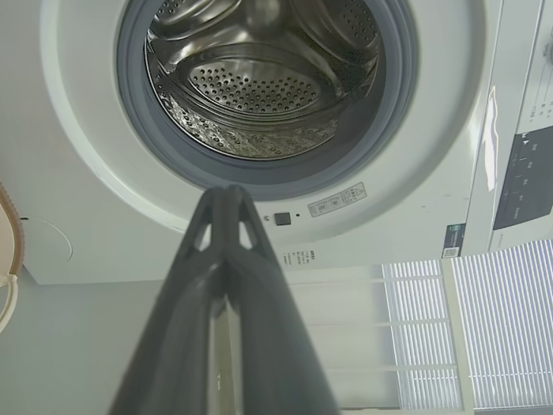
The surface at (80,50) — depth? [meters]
About 0.417 m.
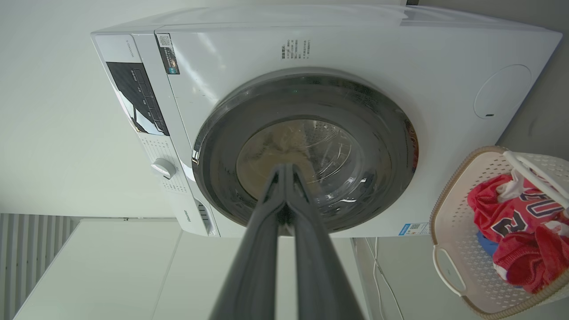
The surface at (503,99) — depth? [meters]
About 0.420 m.
